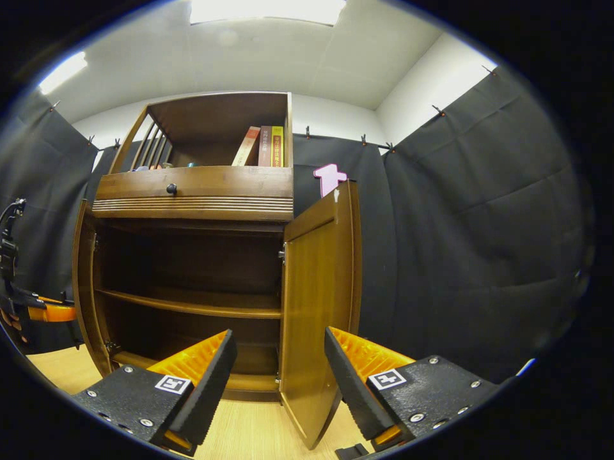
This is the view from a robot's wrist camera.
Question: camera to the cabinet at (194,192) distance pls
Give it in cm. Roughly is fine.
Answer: about 43 cm

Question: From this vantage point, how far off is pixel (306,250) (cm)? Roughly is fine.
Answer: about 33 cm

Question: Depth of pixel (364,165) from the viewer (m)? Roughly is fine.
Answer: about 1.22 m

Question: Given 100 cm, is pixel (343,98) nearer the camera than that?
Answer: nope

